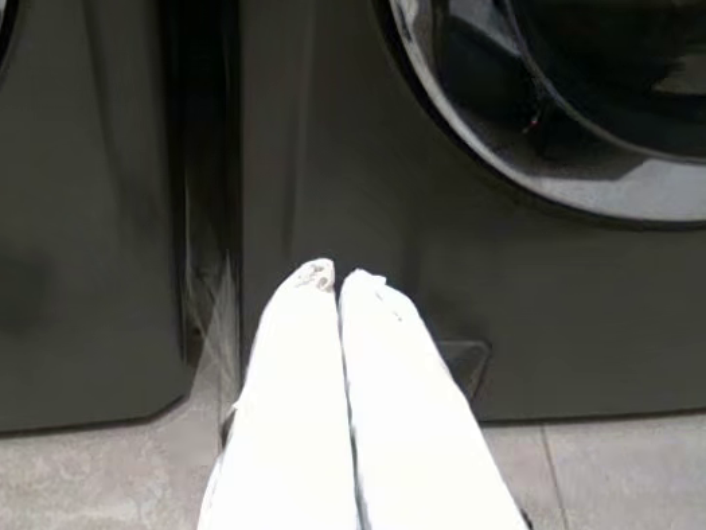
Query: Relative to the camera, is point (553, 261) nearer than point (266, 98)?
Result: no
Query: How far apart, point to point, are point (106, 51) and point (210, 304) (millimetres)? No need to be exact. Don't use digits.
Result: three hundred twenty-five millimetres
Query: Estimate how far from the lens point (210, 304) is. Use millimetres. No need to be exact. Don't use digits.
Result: eight hundred forty-two millimetres
